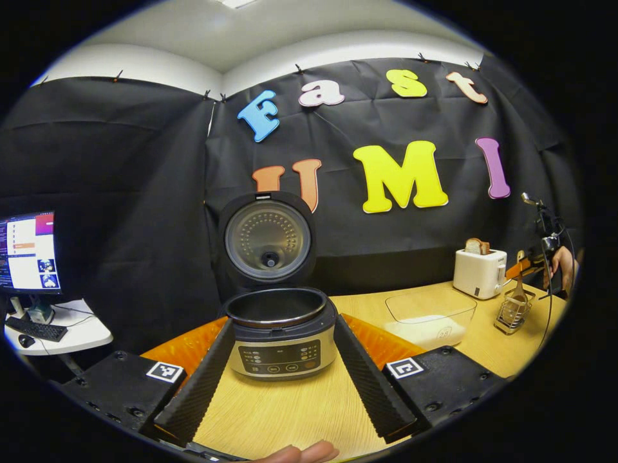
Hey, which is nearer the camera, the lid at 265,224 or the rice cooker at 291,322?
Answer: The rice cooker
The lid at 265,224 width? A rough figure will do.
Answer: 19 cm
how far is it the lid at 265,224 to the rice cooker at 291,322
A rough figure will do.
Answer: 23 cm
